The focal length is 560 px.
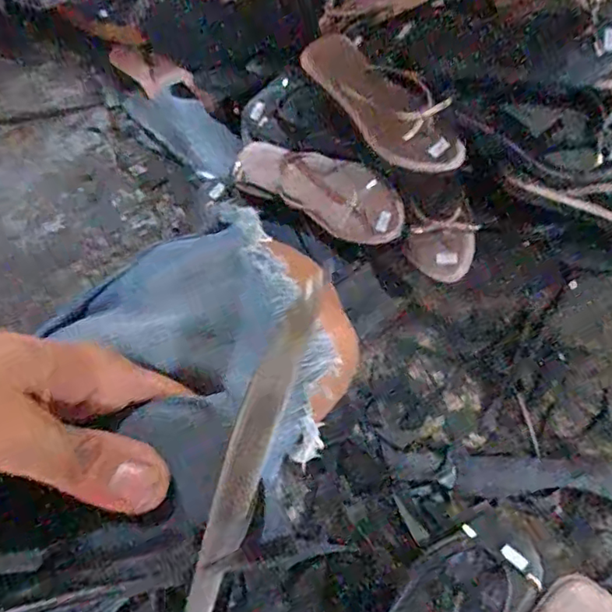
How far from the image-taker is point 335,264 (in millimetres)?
694

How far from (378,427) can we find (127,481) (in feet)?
1.52

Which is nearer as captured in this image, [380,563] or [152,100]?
[380,563]

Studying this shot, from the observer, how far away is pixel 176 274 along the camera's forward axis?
10.85 inches

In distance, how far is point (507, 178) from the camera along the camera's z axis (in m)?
0.64

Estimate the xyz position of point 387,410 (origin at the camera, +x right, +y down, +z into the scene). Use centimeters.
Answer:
(9.4, 12.1, 63.9)

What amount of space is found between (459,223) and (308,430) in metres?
0.46

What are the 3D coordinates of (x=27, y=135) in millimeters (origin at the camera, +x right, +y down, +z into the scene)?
(-425, -261, 849)

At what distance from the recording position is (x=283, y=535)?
580 mm

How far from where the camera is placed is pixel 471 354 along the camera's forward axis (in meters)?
0.67

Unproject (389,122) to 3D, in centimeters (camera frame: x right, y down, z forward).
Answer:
(9.6, -21.1, 63.9)

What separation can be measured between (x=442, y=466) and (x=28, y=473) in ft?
1.62

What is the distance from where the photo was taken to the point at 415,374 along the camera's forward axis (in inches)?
26.07

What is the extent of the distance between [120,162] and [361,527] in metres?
0.59

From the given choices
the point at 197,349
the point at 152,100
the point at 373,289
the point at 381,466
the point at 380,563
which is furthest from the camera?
the point at 152,100

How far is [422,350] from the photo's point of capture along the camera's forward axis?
67.5 centimetres

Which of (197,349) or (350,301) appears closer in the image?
(197,349)

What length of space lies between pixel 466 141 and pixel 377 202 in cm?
12.1

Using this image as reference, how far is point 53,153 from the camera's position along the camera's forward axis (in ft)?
2.69

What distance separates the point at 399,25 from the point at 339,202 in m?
0.24

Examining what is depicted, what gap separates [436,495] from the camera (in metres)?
0.59

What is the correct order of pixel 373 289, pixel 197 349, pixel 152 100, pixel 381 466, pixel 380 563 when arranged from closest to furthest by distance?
pixel 197 349 → pixel 380 563 → pixel 381 466 → pixel 373 289 → pixel 152 100
